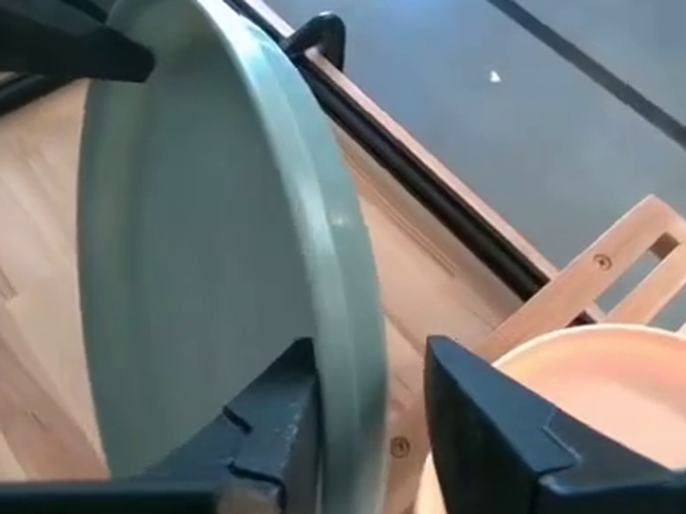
fingertips → the beige plate near (634,423) ... 8 inches
